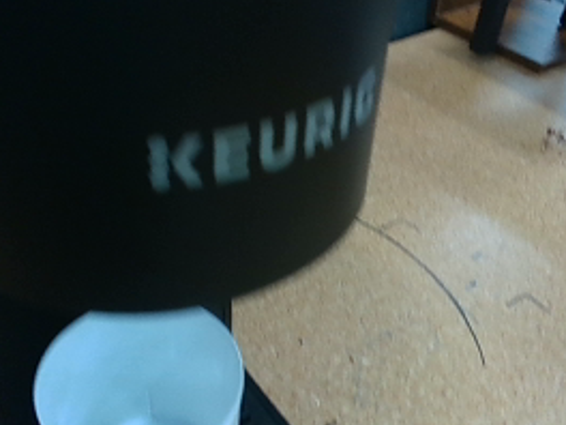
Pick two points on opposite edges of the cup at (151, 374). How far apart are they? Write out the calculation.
Real size ≈ 7.2 cm
Edges: (35, 374), (243, 374)
Apparent size = 243 - 35 = 208 px
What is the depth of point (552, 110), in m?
0.63
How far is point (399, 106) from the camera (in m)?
0.63
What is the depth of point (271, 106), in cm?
12.0
